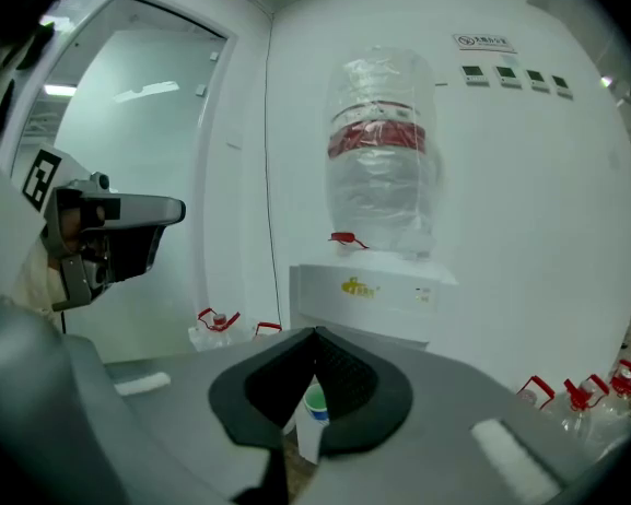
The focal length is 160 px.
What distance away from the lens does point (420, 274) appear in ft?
0.735

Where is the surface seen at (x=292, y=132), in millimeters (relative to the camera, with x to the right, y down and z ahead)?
(-106, -551, 650)

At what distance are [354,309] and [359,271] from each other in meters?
0.075

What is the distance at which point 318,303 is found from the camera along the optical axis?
1.073 ft

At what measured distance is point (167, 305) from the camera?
68.0 centimetres

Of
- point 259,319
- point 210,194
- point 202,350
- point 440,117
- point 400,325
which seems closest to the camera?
point 400,325

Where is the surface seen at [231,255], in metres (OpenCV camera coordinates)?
(-0.486, 0.019, 0.894)

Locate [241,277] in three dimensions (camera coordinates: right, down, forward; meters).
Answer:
(-0.451, 0.152, 0.951)

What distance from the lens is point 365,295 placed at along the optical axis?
0.901 feet

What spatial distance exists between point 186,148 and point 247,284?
0.847 metres

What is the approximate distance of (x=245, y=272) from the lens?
36.95 inches

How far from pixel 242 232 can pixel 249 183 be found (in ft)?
0.943

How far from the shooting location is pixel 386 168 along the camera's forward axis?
0.260 metres

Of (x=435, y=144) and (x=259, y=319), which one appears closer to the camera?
(x=435, y=144)

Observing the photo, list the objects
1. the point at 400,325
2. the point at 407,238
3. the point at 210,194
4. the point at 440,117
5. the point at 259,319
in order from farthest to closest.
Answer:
the point at 259,319
the point at 210,194
the point at 440,117
the point at 407,238
the point at 400,325

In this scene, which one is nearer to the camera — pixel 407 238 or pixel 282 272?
pixel 407 238

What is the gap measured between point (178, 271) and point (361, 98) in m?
1.021

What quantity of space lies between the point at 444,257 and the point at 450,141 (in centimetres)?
35.8

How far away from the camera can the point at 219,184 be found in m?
0.792

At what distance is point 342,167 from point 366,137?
0.075m

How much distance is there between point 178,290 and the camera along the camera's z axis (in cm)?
72.1

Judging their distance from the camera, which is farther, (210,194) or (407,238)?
(210,194)

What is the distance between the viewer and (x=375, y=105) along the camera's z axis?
242 mm
